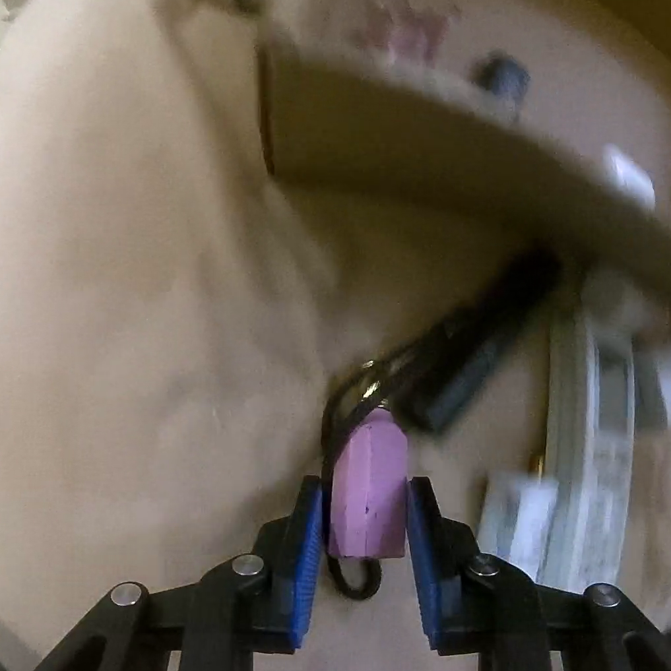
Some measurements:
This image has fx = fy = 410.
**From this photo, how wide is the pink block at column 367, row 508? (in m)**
0.021 m

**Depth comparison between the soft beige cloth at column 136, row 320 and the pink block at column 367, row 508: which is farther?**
The soft beige cloth

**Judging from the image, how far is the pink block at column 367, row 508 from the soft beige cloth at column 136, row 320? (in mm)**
101 mm

